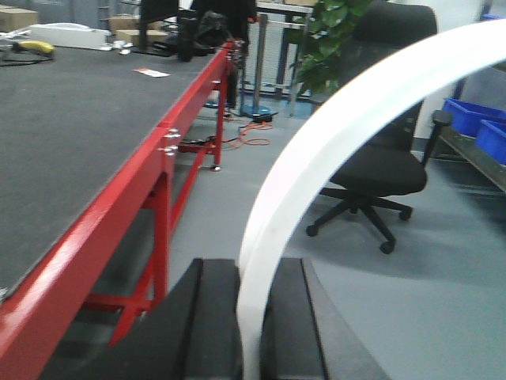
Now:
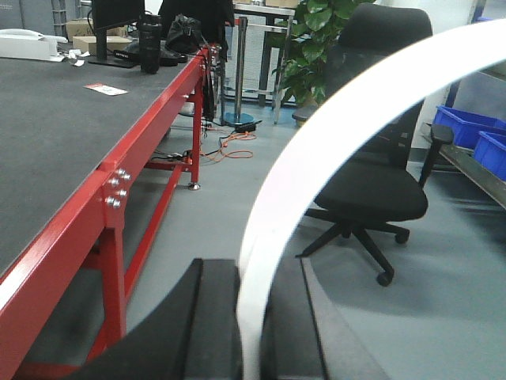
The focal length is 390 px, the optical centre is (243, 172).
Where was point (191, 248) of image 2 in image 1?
[212, 219]
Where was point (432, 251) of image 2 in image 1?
[433, 227]
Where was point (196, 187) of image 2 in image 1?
[217, 168]
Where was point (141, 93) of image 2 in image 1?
[181, 75]
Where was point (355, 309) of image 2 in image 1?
[359, 270]
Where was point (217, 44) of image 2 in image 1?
[241, 39]
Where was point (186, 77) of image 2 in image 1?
[216, 65]
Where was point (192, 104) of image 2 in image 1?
[217, 92]
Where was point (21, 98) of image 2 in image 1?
[85, 77]
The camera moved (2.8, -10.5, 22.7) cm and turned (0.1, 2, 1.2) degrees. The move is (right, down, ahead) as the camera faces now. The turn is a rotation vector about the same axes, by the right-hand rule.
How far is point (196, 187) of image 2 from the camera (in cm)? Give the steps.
In image 1: (217, 168)
Lens distortion: small
Corrected for the turn = (217, 168) rotated by (-0.1, -2, -1.2) degrees = (203, 169)
Disparity in y = 169 - 187 = -18 px
Pixels from centre = 169 - 172 = -3 px
Depth = (focal length × move down - pixels from centre × move ahead) / disparity = (390 × (-10.5) - (-3) × 22.7) / (-18) = (-4095 - (-68.1)) / (-18) = -4026.9 / (-18) = 223.7 cm
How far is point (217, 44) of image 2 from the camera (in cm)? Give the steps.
In image 1: (241, 39)
Lens distortion: small
Corrected for the turn = (241, 39) rotated by (-0.1, -2, -1.2) degrees = (225, 40)
Disparity in x = 225 - 217 = 8 px, too small to triangulate
Depth by eye ≈ 240.5 cm
